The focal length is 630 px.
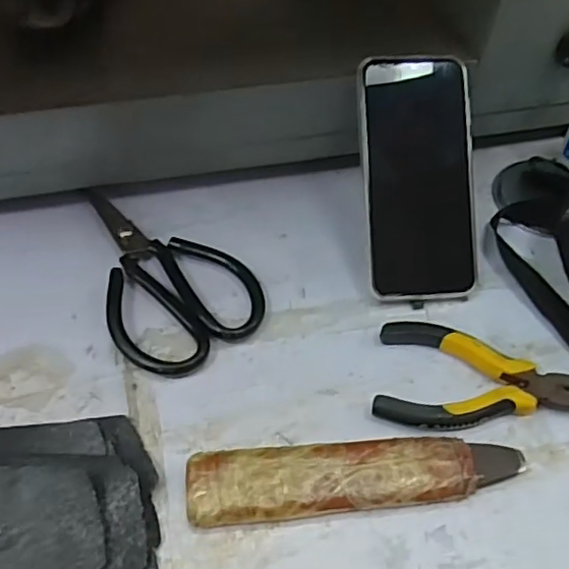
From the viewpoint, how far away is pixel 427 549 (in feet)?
1.10

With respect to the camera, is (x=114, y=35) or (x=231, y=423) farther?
(x=114, y=35)

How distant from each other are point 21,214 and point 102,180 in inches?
2.78

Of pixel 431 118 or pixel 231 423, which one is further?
pixel 431 118

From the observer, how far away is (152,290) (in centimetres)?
43.3

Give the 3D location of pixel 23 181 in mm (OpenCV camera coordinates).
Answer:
(-179, -70, 443)

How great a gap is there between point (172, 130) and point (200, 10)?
9.7cm

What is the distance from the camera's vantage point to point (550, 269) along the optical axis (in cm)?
44.9

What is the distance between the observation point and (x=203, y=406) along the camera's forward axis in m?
0.39

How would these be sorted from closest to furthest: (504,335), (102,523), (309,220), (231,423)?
(102,523) → (231,423) → (504,335) → (309,220)

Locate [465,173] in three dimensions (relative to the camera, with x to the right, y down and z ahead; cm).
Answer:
(12.6, -7.7, 43.6)

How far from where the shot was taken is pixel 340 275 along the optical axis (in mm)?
447

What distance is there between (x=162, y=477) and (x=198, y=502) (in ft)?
0.11

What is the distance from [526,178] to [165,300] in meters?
0.30

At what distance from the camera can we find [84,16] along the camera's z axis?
0.46 meters

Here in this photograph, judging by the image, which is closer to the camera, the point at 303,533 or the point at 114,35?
the point at 303,533

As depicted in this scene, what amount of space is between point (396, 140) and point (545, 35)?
0.14 meters

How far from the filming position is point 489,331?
0.42 m

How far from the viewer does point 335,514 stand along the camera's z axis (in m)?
0.34

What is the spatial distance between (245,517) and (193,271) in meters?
0.18

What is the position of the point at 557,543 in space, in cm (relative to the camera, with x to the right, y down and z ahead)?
(15.1, 14.3, 33.7)

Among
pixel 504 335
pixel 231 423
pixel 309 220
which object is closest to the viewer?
pixel 231 423

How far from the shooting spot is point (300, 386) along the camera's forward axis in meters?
0.40
